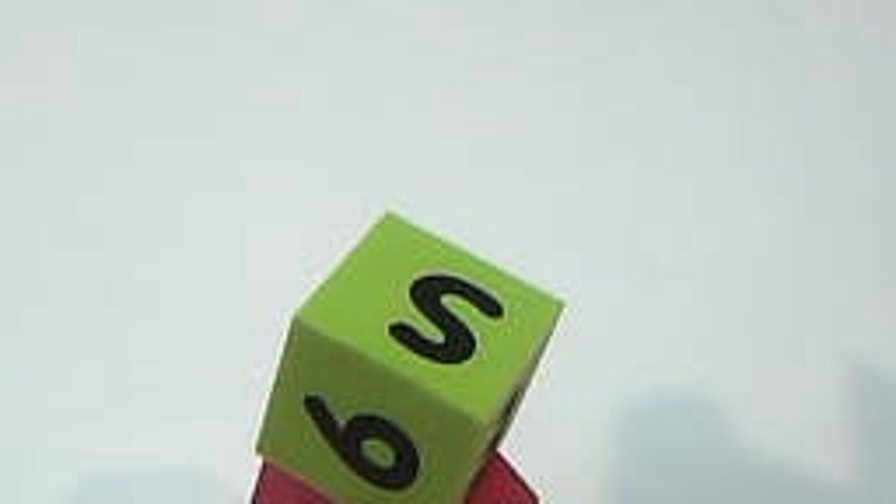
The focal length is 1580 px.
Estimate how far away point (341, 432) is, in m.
0.377
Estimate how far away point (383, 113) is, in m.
0.604
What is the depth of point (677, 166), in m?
0.616
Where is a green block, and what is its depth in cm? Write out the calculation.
Location: (411, 355)
Opposite edges: (334, 500), (463, 252)
Span in the image = √((463 − 334)² + (500 − 252)²) = 280 px
Actual span ≈ 6.9 cm
Depth = focal length × actual span ÷ span in the image = 1580 × 6.9 ÷ 280 = 38.9 cm
